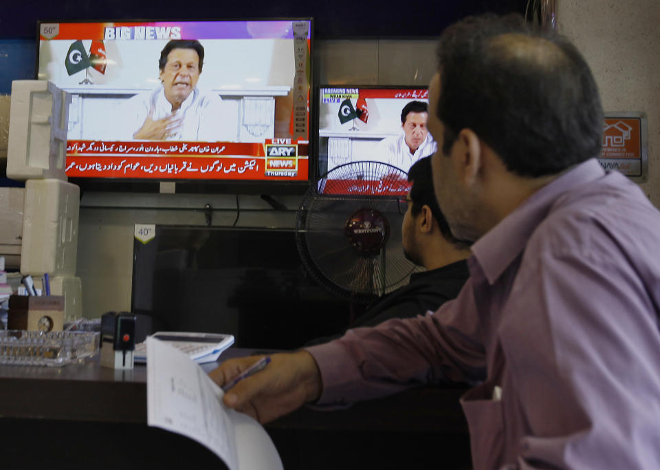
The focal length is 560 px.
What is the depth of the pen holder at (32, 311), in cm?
122.0
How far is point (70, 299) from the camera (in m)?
2.584
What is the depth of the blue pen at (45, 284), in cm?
148.8
